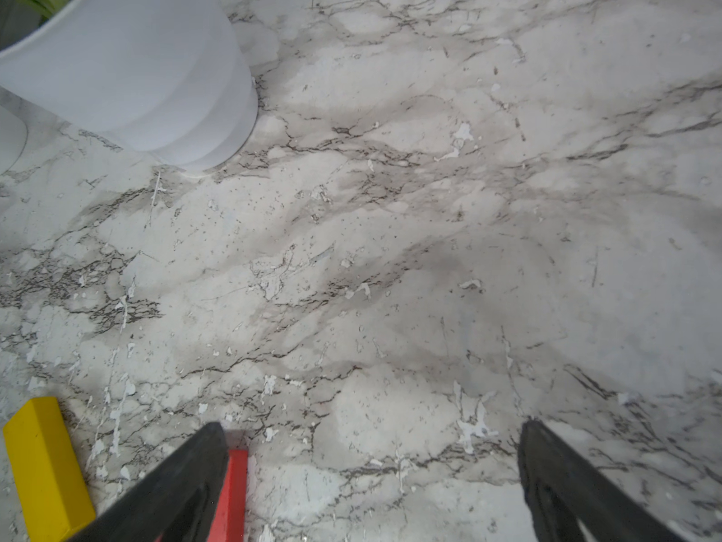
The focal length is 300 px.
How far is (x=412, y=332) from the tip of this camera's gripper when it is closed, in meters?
0.084

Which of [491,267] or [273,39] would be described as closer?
[491,267]

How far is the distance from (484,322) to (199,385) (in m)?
0.181

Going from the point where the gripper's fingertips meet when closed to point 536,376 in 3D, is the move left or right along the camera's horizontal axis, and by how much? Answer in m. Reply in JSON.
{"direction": "right", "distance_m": 0.086}

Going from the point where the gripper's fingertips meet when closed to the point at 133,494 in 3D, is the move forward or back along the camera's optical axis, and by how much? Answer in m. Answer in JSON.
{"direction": "back", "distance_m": 0.027}

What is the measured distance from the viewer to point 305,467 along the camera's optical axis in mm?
170

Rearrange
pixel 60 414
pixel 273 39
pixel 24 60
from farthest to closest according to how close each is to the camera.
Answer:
1. pixel 273 39
2. pixel 60 414
3. pixel 24 60

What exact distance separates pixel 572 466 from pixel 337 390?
12.1 centimetres

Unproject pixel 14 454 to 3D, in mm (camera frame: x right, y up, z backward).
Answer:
(-231, -113, -205)

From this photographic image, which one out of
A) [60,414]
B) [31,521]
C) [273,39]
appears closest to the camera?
[31,521]

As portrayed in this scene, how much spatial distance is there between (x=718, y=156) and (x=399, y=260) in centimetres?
17.1

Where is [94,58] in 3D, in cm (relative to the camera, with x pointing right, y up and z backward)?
(-12.1, 9.0, -13.7)

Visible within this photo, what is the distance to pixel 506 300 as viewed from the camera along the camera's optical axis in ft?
0.537

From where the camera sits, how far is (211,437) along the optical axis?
91 mm

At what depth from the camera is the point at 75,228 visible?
10.55 inches

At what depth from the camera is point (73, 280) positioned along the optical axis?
253 millimetres

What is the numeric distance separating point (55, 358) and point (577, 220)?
37.2 centimetres

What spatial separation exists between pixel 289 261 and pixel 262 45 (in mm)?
188

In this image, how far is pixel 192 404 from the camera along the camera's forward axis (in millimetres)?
197

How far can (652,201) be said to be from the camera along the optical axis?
15.6 cm

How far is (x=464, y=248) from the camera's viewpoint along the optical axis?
17.6 cm

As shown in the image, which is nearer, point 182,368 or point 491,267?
point 491,267

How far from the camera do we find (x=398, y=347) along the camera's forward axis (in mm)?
172

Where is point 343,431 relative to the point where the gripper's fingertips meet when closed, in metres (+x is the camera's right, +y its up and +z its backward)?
(-0.011, -0.033, -0.074)

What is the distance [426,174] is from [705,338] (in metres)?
0.156

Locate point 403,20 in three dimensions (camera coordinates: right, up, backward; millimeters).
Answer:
(32, 177, -228)
